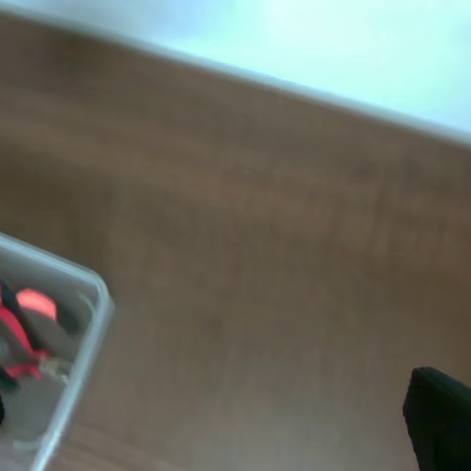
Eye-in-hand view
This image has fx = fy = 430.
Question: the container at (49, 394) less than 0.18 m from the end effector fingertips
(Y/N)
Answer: N

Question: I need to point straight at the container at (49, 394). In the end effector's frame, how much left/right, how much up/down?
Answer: left: 0.138 m, down: 0.224 m

